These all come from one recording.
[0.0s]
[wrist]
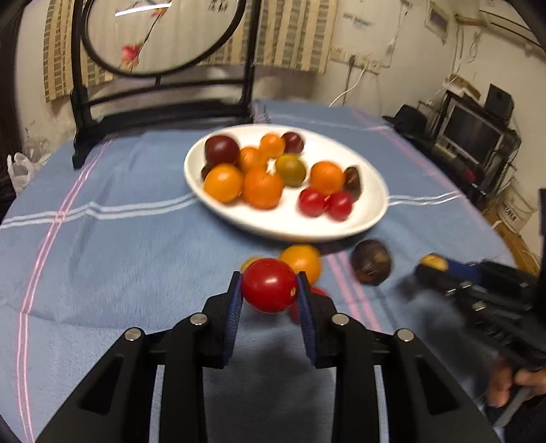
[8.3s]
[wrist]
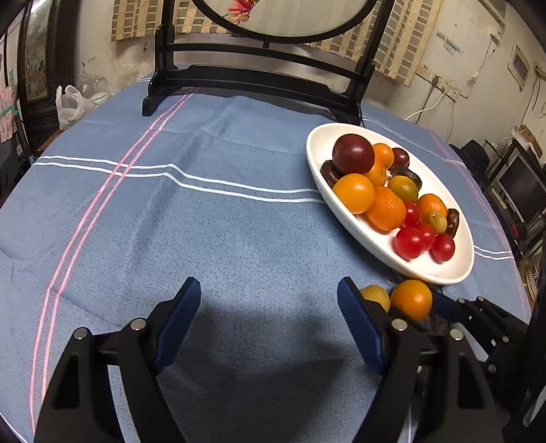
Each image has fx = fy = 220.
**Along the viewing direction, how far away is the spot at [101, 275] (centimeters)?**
I'd say 11.8 centimeters.

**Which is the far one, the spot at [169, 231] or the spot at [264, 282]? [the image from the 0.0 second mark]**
The farther one is the spot at [169, 231].

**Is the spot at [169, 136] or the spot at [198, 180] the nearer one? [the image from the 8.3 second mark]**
Looks like the spot at [198, 180].

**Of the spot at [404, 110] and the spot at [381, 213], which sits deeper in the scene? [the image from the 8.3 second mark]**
It's the spot at [404, 110].

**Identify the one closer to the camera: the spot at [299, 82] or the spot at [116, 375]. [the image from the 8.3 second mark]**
The nearer one is the spot at [116, 375].

